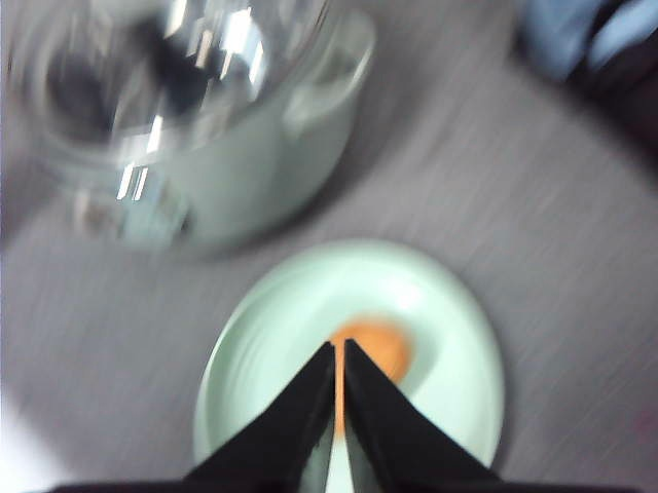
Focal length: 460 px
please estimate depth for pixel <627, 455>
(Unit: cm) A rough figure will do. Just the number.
29

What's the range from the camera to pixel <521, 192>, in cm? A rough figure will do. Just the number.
38

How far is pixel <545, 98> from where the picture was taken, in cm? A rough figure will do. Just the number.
42

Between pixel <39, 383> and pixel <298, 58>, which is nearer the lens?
pixel <298, 58>

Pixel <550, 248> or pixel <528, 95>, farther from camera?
pixel <528, 95>

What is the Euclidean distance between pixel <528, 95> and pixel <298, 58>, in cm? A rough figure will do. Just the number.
24

